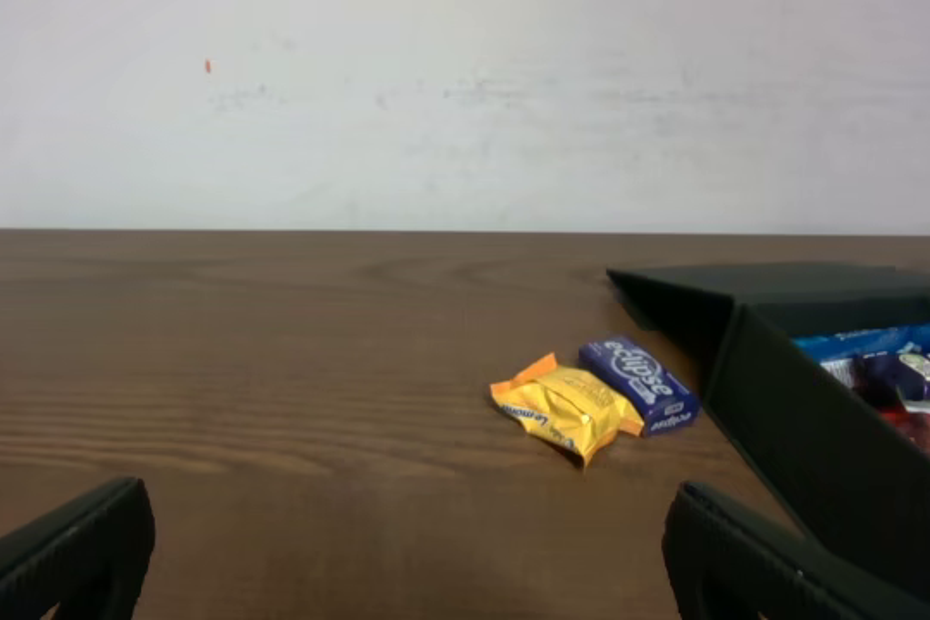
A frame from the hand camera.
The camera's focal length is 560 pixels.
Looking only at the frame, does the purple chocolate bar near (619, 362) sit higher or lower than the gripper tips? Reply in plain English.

The purple chocolate bar near (619, 362) is higher in the frame.

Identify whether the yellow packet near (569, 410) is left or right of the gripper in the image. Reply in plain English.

Should be right.

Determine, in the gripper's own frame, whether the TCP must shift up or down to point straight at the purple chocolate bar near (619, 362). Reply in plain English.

The gripper should go down.

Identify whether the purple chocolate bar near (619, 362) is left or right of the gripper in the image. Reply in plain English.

Should be right.

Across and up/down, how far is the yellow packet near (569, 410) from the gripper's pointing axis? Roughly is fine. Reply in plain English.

It's 10 cm to the right and 12 cm down.

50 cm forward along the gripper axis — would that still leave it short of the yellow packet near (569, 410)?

no

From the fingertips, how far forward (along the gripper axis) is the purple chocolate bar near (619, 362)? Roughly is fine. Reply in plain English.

Close to 25 cm.

